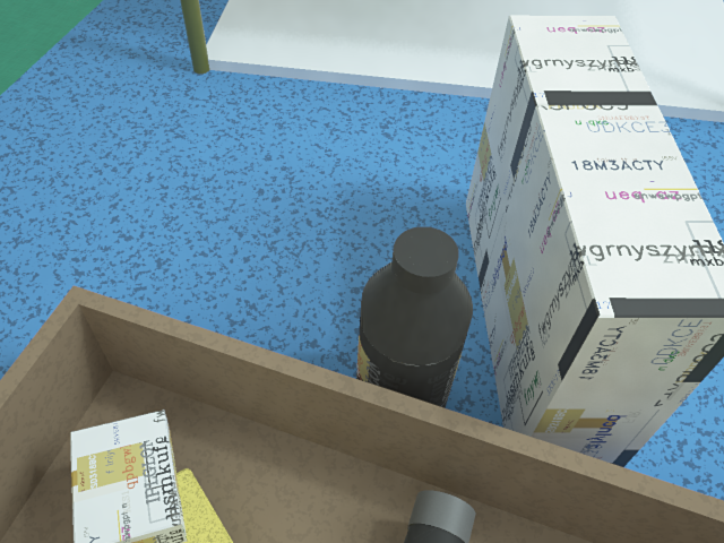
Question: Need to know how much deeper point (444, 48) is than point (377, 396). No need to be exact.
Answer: 30 cm more distance.

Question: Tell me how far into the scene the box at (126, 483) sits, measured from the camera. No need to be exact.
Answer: It's roughly 31 cm from the lens.

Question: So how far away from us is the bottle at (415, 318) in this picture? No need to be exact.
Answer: 31 cm.

